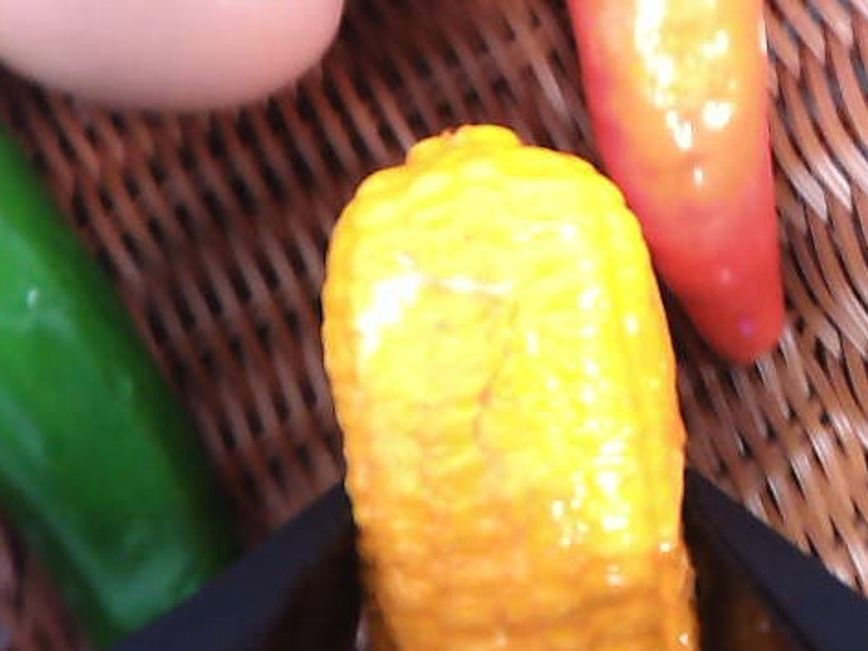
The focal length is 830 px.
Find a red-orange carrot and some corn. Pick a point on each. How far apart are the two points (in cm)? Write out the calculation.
Red-orange carrot: at (668, 74), depth ≈ 11.8 cm
Corn: at (501, 444), depth ≈ 8.8 cm
Difference across the image ≈ 5.2 cm
Depth difference = 11.8 - 8.8 = 3.0 cm
Straight-line distance = √(difference across the image² + depth difference²) = √(5.2² + 3.0²) = 6.0 cm
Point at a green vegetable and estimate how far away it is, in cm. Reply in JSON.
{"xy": [34, 405], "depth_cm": 12.2}
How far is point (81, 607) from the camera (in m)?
0.125
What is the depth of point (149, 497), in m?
0.125
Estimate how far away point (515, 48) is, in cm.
14.8
